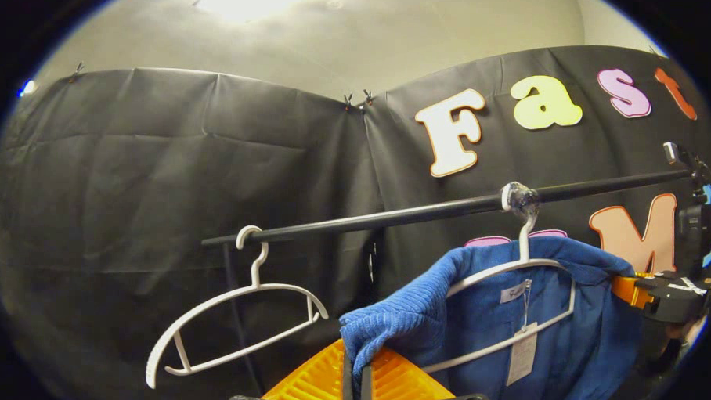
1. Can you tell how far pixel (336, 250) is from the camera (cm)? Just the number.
74.4
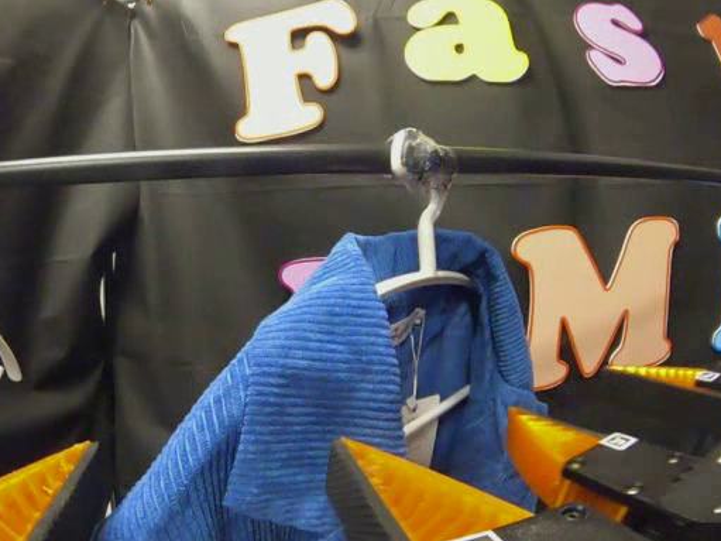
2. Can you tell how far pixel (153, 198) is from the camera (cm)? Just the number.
76.4
